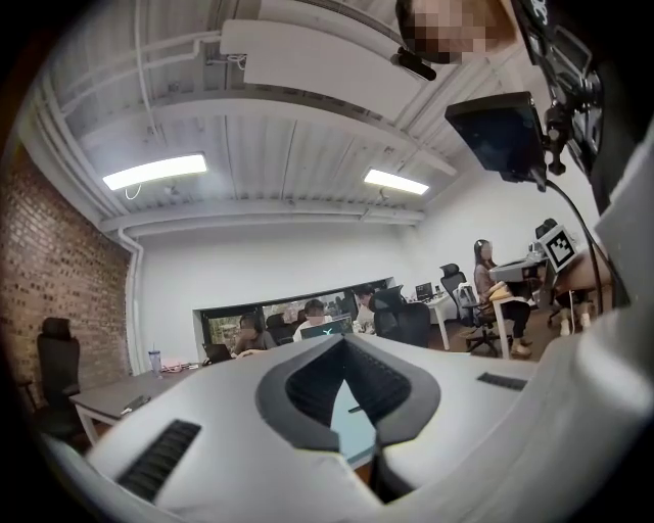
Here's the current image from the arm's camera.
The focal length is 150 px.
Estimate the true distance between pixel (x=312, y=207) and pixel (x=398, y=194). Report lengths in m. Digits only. 1.727
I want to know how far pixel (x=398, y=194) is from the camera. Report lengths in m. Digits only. 2.598
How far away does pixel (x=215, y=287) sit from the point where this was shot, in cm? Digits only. 171.9
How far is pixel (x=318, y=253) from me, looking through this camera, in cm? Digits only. 242.5
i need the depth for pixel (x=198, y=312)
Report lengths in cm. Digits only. 162.2
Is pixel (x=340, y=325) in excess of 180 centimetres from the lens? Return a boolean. false
